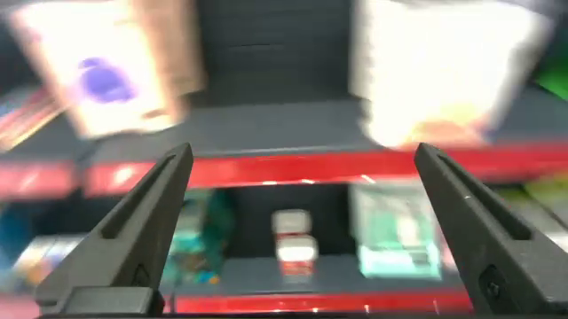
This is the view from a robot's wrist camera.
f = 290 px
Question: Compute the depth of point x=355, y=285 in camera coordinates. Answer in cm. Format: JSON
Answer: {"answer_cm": 63.6}

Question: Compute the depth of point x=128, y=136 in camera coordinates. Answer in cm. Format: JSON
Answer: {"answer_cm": 44.5}

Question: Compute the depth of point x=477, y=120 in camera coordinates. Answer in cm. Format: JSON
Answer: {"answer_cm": 35.5}

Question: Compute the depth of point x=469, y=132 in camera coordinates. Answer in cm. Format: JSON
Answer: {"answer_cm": 36.6}

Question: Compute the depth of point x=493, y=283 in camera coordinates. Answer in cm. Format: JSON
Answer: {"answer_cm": 8.2}

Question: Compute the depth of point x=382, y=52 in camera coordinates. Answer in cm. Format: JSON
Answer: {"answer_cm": 30.2}

